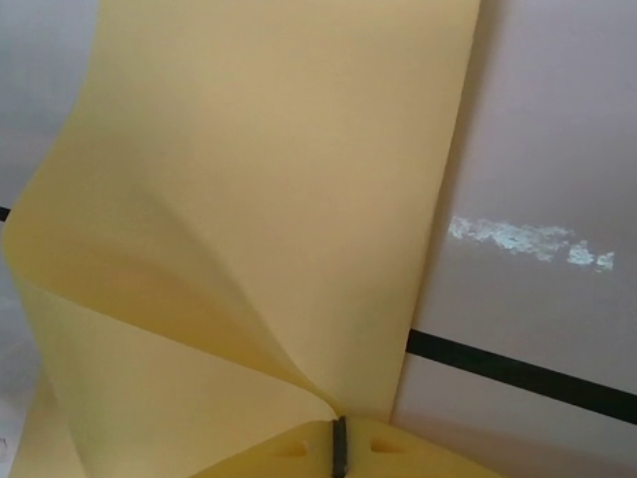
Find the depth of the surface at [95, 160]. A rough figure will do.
13 cm

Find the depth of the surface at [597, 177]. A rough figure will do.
7 cm

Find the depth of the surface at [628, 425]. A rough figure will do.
7 cm

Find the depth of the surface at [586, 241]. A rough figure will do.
7 cm

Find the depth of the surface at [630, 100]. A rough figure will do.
7 cm

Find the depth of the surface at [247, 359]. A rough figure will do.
11 cm

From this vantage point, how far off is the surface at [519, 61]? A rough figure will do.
8 cm

